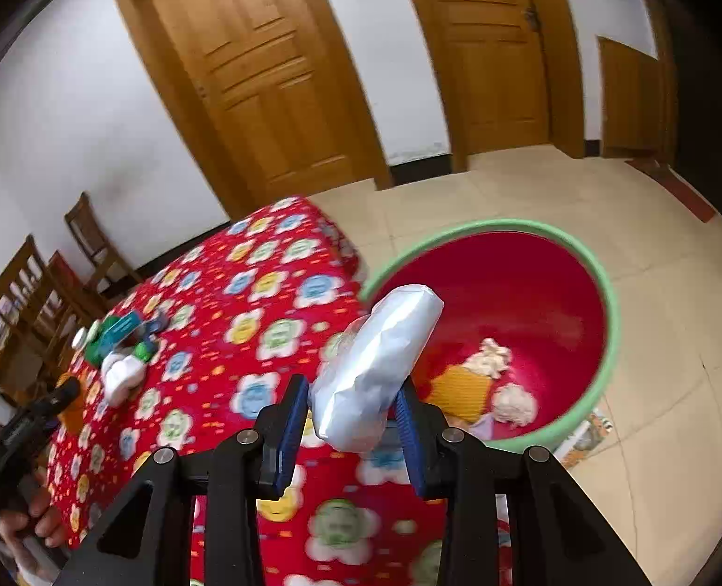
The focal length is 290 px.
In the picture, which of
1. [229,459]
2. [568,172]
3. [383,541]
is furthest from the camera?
[568,172]

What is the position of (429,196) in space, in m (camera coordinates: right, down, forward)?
(0.342, -0.483, 1.363)

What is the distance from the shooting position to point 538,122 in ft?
4.641

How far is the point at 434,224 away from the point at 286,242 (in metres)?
0.999

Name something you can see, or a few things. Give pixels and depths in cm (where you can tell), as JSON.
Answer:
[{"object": "bin", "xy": [610, 314]}, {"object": "wrapper", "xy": [373, 365], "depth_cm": 10.0}]

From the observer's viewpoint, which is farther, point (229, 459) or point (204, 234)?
point (204, 234)

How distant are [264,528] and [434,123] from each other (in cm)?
160.0

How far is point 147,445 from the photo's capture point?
0.172 metres

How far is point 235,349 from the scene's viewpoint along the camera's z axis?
0.221m

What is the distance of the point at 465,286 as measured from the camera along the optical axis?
34.2cm

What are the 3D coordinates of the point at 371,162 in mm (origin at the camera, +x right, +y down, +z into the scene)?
(60, -701, 1427)

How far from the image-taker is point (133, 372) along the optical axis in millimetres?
215

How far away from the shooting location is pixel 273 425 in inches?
3.10

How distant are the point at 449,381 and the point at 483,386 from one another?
5.3cm

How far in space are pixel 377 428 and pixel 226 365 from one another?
162 millimetres

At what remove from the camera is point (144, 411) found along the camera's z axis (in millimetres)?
201

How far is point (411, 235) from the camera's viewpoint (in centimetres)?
119.3

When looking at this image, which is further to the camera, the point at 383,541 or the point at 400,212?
the point at 400,212
